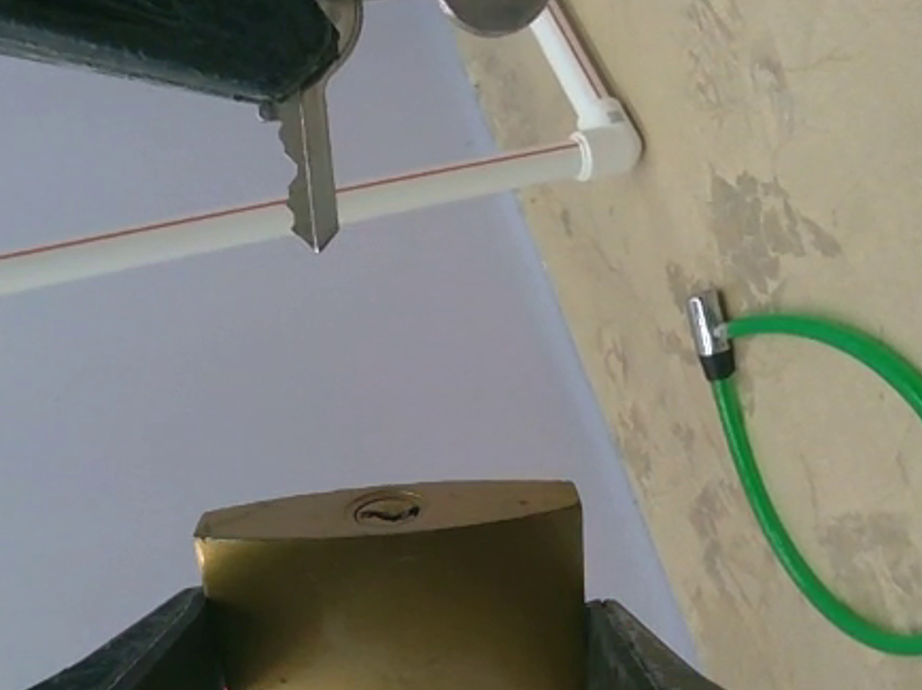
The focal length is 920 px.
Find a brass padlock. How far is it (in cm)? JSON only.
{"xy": [391, 593], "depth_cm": 12.5}
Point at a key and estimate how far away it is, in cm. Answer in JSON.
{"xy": [298, 115], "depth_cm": 12.0}
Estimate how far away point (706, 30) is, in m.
0.545
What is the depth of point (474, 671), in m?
0.128
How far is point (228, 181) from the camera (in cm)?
82.7
